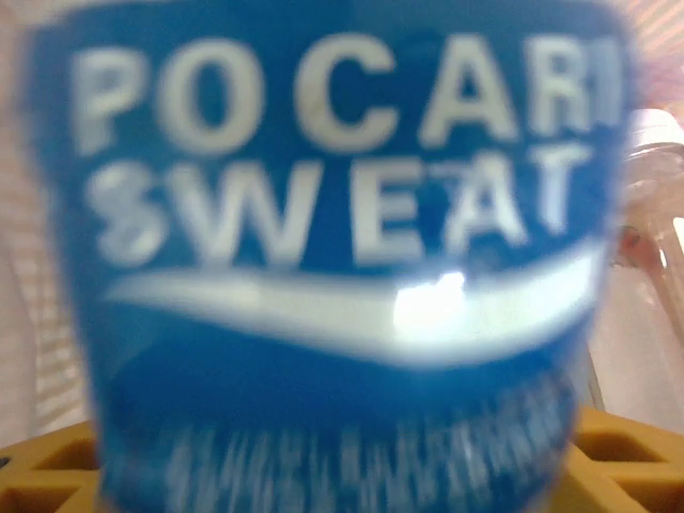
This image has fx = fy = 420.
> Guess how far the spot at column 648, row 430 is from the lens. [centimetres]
approx. 6.9cm
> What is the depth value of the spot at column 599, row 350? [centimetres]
approx. 35.6cm
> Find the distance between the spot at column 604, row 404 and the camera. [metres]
approx. 0.348m
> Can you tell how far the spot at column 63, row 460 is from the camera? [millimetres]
approx. 69mm
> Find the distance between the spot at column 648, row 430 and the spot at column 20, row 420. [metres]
approx. 0.403m
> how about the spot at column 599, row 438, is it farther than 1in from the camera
yes
